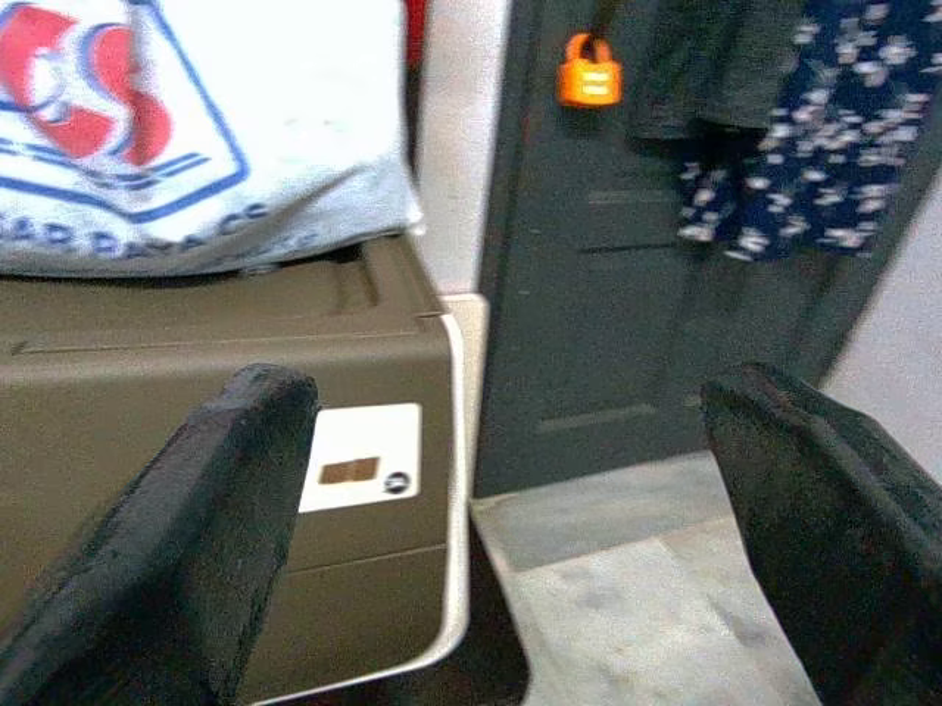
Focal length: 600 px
| the orange padlock located at (588, 72) physical width (mm) | 73 |
| the orange padlock located at (588, 72) distance from lens (mm) | 676 |
